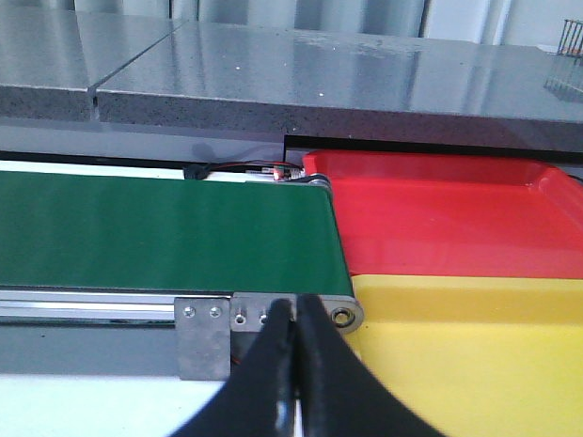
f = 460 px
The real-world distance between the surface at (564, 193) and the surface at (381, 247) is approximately 10.2 inches.
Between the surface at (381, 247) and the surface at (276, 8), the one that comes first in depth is the surface at (381, 247).
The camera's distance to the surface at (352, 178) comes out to 23.2 inches.
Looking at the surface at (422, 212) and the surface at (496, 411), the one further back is the surface at (422, 212).
